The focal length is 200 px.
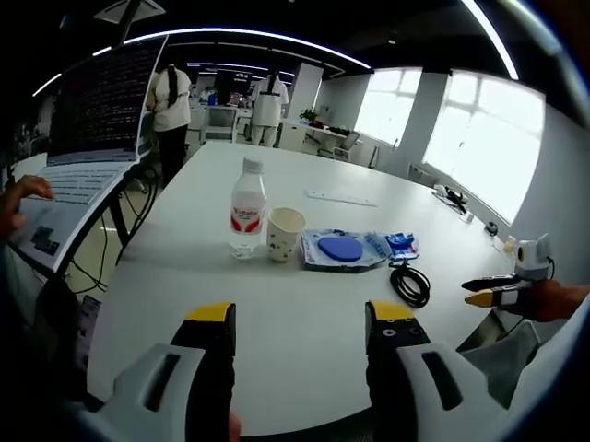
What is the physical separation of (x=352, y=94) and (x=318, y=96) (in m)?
1.833

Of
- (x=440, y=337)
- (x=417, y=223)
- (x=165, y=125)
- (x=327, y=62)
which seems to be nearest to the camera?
(x=440, y=337)

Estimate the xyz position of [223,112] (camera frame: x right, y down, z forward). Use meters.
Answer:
(-1.018, -1.405, 2.136)

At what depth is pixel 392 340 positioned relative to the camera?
0.067 m

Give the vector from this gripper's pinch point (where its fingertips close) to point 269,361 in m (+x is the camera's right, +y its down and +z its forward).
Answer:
(-0.037, 0.128, 0.071)

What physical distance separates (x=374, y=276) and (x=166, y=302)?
387mm

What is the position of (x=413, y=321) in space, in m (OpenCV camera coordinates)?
(0.059, 0.053, 0.079)

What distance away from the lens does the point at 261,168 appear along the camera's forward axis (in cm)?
26.3

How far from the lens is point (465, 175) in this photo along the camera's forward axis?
75.14 inches

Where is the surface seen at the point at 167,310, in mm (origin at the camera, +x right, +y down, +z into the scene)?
(-189, 129, 205)

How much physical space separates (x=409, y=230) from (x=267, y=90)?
100.79 inches

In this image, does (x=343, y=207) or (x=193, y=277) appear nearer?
(x=193, y=277)

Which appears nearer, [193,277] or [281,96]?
[193,277]

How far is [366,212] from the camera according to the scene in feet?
2.105

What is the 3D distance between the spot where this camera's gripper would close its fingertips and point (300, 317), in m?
0.169

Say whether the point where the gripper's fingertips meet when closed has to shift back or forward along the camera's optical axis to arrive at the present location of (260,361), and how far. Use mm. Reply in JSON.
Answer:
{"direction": "forward", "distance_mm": 68}

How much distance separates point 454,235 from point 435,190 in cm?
104.8

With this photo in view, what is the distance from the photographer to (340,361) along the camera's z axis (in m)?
0.212

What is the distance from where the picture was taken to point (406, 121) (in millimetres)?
2923

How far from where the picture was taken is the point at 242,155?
84.7 centimetres

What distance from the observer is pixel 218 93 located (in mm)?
2125

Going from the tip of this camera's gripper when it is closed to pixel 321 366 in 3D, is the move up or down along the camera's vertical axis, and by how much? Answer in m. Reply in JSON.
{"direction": "down", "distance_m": 0.143}

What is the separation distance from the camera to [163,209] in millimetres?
380

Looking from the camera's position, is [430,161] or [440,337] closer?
[440,337]

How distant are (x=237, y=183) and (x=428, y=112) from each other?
135.39 inches

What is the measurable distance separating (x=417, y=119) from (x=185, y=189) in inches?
138.54

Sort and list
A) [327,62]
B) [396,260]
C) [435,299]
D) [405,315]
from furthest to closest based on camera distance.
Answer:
[327,62], [396,260], [435,299], [405,315]
